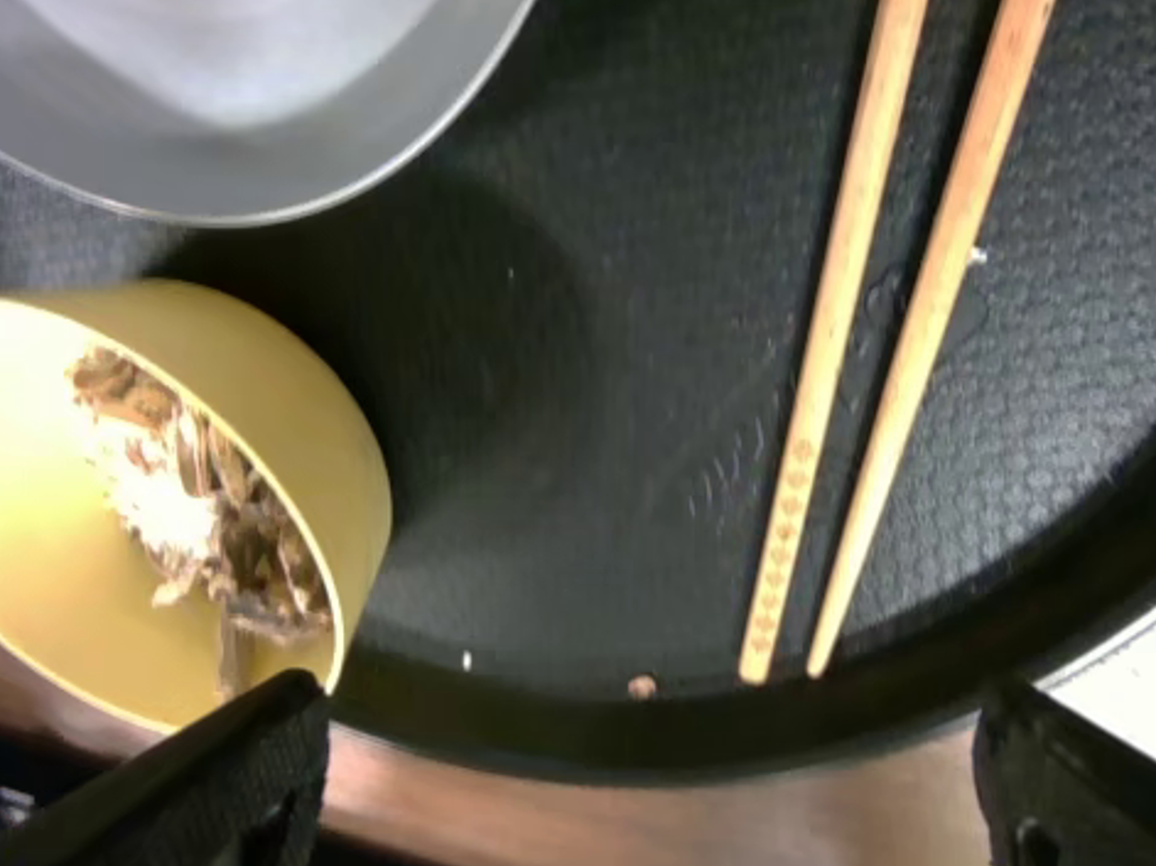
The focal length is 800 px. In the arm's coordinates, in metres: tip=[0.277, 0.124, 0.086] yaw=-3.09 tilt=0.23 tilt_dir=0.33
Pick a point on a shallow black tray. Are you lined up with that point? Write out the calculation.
Shallow black tray: at (546, 300)
Spot straight below the gripper: (742, 388)
Error right in the image ≈ -0.044 m
Error up in the image ≈ 0.016 m
Image right, in the arm's axes = (cos(yaw), sin(yaw)) = (cos(-3.09), sin(-3.09)) = (-0.999, -0.052)
Image up, in the arm's axes = (-sin(yaw), cos(yaw)) = (0.052, -0.999)
Move = error right × image right + error up × image up = -0.044 × (-0.999, -0.052) + 0.016 × (0.052, -0.999) = (0.045, -0.014) m
New position = tip + move = (0.277, 0.124) + (0.045, -0.014) = (0.322, 0.110) m
Distance to move = √(0.045² + (-0.014)²) = 0.047 m
Lined up (within 0.02 m)? 0.047 ≥ 0.02, so no
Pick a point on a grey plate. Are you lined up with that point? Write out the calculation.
Grey plate: at (214, 104)
Spot straight below the gripper: (742, 388)
Error right in the image ≈ -0.115 m
Error up in the image ≈ 0.056 m
Image right, in the arm's axes = (cos(yaw), sin(yaw)) = (cos(-3.09), sin(-3.09)) = (-0.999, -0.052)
Image up, in the arm's axes = (-sin(yaw), cos(yaw)) = (0.052, -0.999)
Move = error right × image right + error up × image up = -0.115 × (-0.999, -0.052) + 0.056 × (0.052, -0.999) = (0.118, -0.050) m
New position = tip + move = (0.277, 0.124) + (0.118, -0.050) = (0.395, 0.074) m
Distance to move = √(0.118² + (-0.050)²) = 0.128 m
Lined up (within 0.02 m)? 0.128 ≥ 0.02, so no
